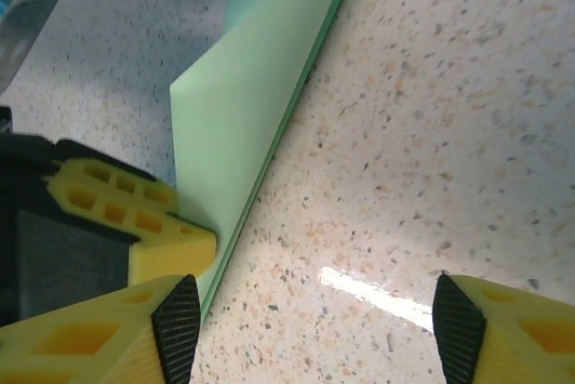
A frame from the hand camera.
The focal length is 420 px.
Q1. Is 3 centimetres more than the distance from the fingertips to the paper at (270, 81)? Reply YES or NO.
A1. NO

